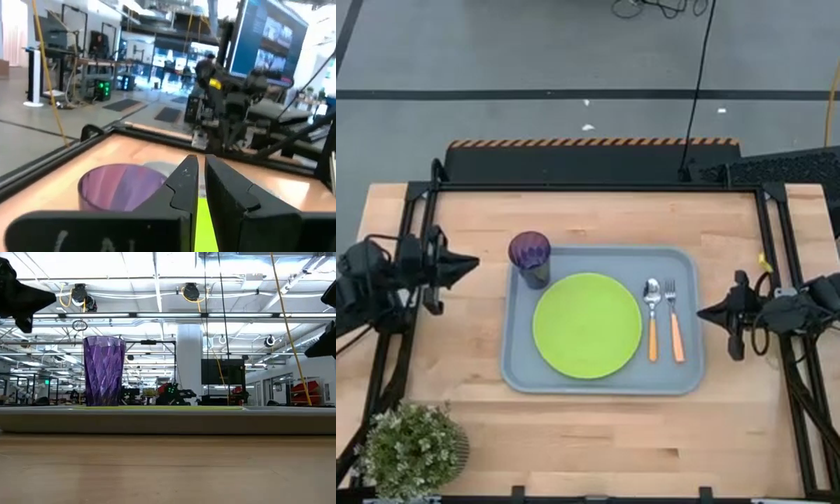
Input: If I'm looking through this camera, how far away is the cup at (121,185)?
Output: 25.4 centimetres
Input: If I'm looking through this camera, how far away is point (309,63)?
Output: 466.6 centimetres
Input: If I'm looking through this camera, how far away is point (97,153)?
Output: 64.5 centimetres
